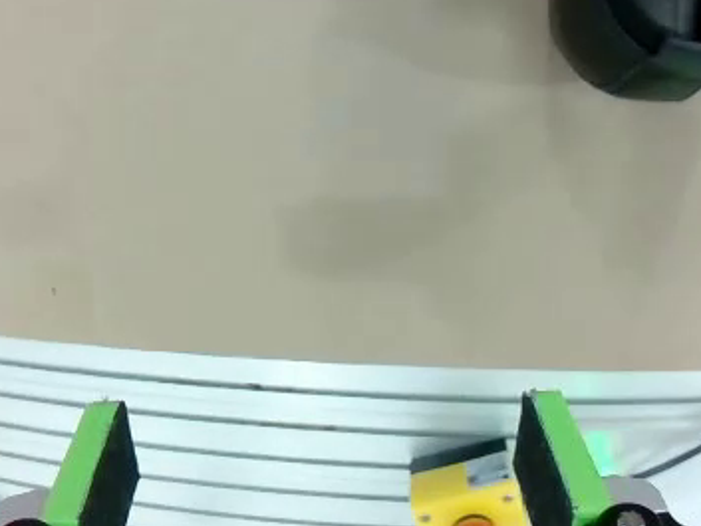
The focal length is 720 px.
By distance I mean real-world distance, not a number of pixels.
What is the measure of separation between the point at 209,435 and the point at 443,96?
33.4 centimetres

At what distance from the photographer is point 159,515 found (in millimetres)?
555

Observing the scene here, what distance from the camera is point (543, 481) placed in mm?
118

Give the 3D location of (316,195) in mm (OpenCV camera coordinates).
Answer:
(-15, -30, 320)

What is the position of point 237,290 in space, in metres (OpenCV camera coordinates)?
(-0.053, 0.013, 0.338)

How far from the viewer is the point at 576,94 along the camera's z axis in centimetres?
29.7

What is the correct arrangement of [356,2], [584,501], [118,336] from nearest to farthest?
1. [584,501]
2. [356,2]
3. [118,336]

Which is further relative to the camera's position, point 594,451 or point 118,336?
point 594,451

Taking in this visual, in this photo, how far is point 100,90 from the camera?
30.9 cm

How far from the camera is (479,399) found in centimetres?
50.1

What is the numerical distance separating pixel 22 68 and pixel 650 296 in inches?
12.50

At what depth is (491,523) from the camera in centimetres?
45.9

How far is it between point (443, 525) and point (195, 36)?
1.150ft

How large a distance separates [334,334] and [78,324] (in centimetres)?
13.1

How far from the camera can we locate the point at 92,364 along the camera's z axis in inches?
20.17

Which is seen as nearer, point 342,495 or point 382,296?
point 382,296

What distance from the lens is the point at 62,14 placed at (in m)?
0.298

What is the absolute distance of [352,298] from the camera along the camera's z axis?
13.21 inches

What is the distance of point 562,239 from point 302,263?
120 mm

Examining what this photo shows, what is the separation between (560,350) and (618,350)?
3.0cm

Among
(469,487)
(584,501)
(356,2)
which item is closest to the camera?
(584,501)

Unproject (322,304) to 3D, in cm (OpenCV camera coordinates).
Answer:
(-1.3, 2.0, 33.8)

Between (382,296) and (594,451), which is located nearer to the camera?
(382,296)
